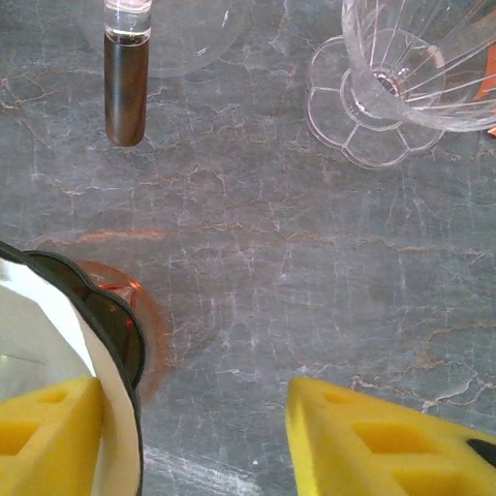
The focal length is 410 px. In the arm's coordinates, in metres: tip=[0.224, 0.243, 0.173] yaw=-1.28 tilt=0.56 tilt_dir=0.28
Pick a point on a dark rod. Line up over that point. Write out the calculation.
Dark rod: pixel (126, 62)
Going straight down, the gripper lands at: (193, 329)
Offset right in the image ~ -0.032 m
Offset up in the image ~ 0.128 m
Image right, in the arm's axes = (cos(yaw), sin(yaw)) = (cos(-1.28), sin(-1.28)) = (0.287, -0.958)
Image up, in the arm's axes = (-sin(yaw), cos(yaw)) = (0.958, 0.287)
Move = offset right * image right + offset up * image up = -0.032 * (0.287, -0.958) + 0.128 * (0.958, 0.287) = (0.113, 0.067) m
Goal = tip + move = (0.224, 0.243) + (0.113, 0.067) = (0.337, 0.310) m
Length of the move = sqrt(0.113**2 + 0.067**2) = 0.131 m
Lined up before the move (within 0.02 m)? 0.131 >= 0.02, so no
